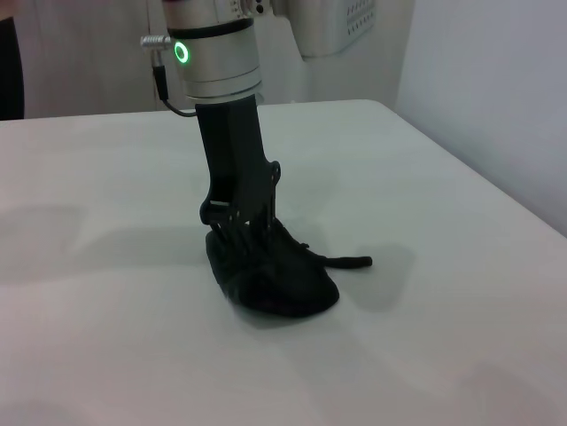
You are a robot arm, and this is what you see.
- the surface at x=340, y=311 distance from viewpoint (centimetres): 42.1
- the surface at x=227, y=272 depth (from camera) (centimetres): 42.4
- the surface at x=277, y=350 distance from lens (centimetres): 38.1
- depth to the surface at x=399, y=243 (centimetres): 51.1
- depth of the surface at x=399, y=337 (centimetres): 40.3
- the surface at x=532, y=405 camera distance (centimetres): 36.0
